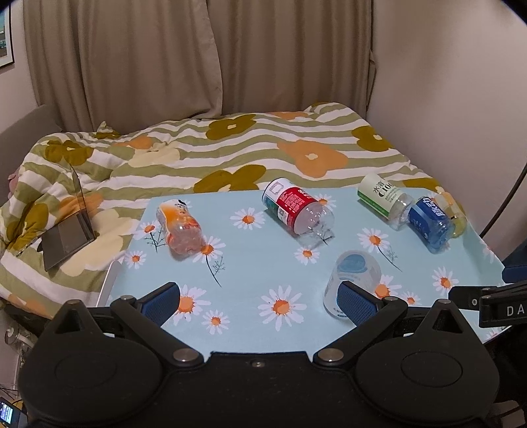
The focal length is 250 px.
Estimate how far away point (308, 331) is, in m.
0.29
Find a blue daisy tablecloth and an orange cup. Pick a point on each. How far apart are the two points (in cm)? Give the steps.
Blue daisy tablecloth: pixel (250, 280), depth ~ 34.5 cm
Orange cup: pixel (180, 227), depth ~ 34.8 cm
Gap across the image ~ 12.8 cm
Depth gap = 34.8 - 34.5 = 0.3 cm
Straight-line distance = sqrt(gap across the image**2 + depth gap**2) = sqrt(12.8**2 + 0.3**2) = 12.8 cm
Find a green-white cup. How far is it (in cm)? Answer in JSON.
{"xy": [384, 198], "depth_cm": 40.1}
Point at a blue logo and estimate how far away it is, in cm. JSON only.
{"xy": [352, 263], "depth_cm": 28.2}
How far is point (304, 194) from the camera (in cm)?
39.0
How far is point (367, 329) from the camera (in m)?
0.07
